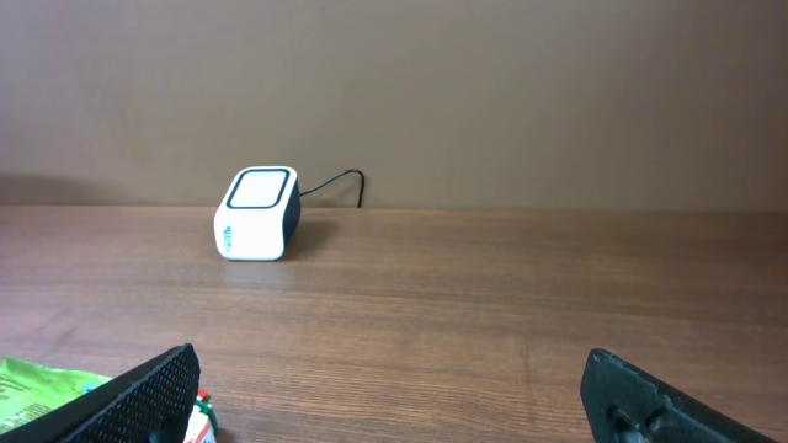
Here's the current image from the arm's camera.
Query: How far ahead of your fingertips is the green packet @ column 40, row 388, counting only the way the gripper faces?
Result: approximately 5.7 inches
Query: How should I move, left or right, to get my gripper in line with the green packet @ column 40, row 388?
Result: left
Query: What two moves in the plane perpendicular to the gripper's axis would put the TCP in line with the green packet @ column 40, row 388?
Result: 10.4 inches to the left, then 6.6 inches down
